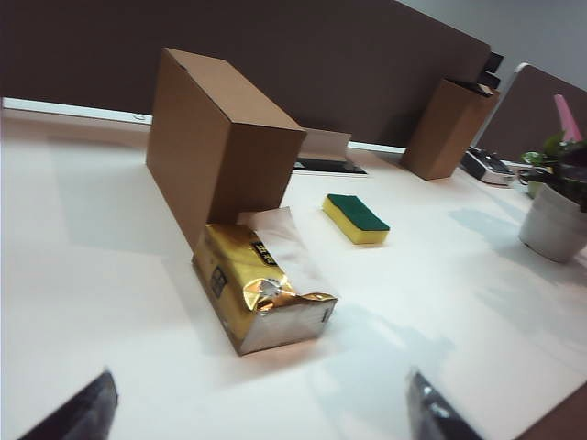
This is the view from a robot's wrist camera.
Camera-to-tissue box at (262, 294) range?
~380 mm

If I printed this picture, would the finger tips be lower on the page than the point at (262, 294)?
yes

